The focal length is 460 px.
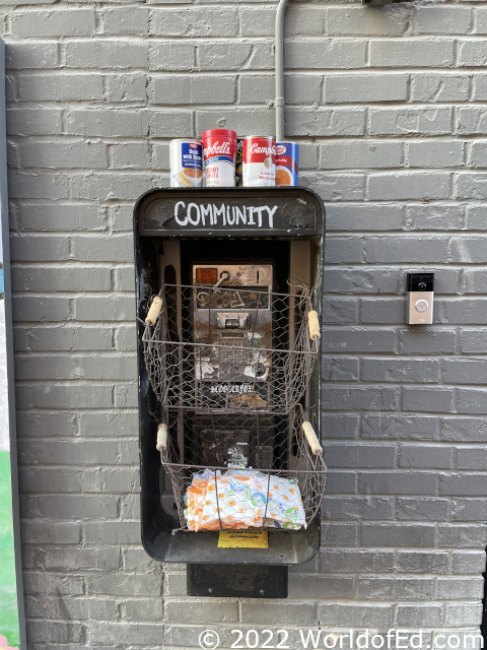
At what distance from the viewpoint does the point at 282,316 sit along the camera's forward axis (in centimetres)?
157

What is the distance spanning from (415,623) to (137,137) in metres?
2.10

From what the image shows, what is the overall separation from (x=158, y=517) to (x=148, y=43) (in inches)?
64.7

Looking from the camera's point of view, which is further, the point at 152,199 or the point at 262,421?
the point at 262,421

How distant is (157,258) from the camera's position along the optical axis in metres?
1.56

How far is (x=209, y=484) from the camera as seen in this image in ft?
4.75

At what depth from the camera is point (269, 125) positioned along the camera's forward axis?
5.33 feet

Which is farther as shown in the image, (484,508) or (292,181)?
(484,508)

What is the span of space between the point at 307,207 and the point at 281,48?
27.0 inches

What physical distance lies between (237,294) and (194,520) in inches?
27.8

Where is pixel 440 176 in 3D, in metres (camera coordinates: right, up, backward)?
(0.70, 0.53, -1.63)

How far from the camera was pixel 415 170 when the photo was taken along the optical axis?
163cm

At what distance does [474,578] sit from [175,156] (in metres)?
1.87

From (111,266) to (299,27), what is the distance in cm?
107

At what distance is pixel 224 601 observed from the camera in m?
1.78

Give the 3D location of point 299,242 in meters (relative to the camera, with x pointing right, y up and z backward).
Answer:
(0.19, 0.28, -1.57)

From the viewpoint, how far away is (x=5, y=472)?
67.0 inches

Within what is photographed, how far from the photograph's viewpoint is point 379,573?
1.77 m

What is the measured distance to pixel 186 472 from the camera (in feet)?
5.26

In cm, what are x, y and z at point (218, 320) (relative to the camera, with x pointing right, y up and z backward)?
(-8, 1, -147)

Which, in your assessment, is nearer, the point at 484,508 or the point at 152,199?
the point at 152,199
